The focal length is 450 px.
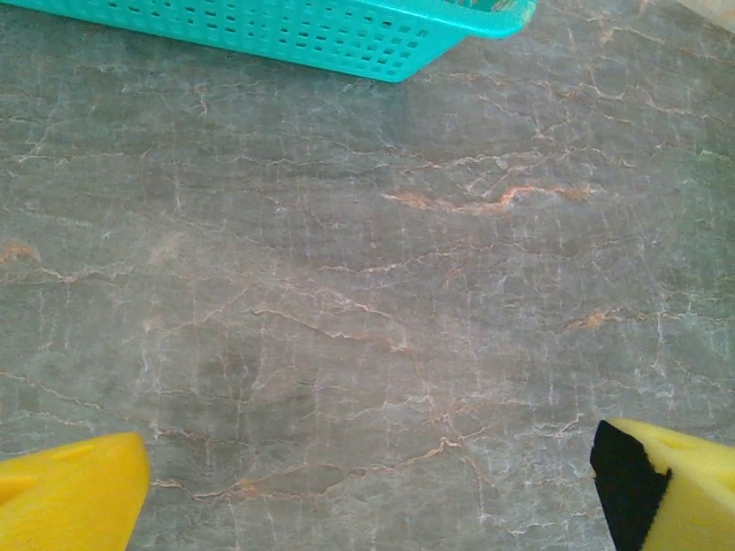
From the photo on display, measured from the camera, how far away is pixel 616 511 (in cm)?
8.8

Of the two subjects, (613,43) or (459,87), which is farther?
(613,43)

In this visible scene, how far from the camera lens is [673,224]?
379 millimetres

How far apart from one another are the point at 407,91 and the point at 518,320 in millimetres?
186

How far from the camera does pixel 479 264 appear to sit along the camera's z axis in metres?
0.320

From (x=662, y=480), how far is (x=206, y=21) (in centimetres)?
29.5

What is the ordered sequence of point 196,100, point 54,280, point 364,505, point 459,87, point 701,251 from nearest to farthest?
point 54,280
point 364,505
point 196,100
point 459,87
point 701,251

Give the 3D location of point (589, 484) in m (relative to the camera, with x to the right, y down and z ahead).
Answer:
(0.158, 0.144, 0.310)

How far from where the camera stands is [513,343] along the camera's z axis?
0.315 meters

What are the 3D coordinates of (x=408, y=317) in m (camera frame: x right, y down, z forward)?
(0.030, 0.027, 0.298)

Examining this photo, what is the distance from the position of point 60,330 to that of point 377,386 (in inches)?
7.17

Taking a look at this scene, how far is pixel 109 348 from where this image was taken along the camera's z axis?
9.73 inches

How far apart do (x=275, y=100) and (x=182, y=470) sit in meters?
0.235

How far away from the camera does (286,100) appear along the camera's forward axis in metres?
0.305

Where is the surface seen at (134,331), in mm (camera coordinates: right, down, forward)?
(-128, 31, 252)

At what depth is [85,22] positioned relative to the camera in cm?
27.8

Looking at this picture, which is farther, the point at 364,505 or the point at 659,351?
the point at 659,351

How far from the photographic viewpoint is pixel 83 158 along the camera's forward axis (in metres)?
0.263

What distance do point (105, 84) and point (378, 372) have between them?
24.5cm

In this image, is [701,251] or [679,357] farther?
[701,251]

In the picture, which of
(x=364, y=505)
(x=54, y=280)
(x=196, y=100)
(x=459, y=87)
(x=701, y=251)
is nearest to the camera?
(x=54, y=280)

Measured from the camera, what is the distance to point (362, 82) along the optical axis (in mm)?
324

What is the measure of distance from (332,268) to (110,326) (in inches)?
5.19
